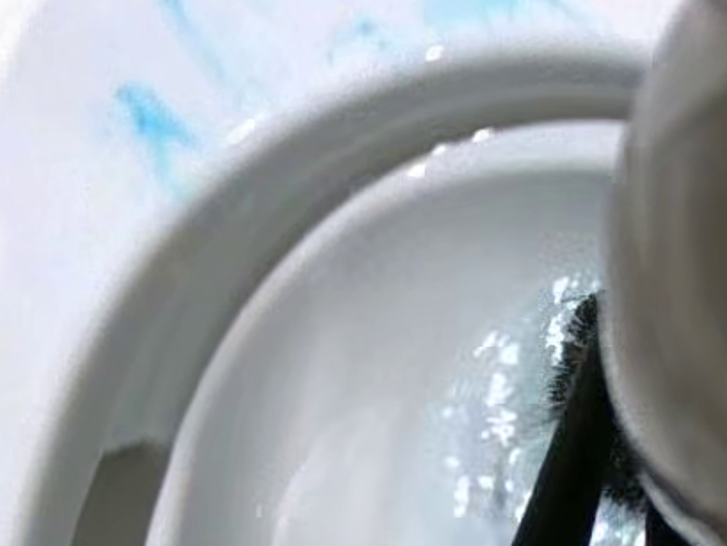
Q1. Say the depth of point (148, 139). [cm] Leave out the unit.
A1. 33.0

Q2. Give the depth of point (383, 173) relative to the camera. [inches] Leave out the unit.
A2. 14.0

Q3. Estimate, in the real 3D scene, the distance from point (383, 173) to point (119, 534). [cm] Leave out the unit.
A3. 13.6

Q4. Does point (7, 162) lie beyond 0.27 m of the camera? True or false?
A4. true

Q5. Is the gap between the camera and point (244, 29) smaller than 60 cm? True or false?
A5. true

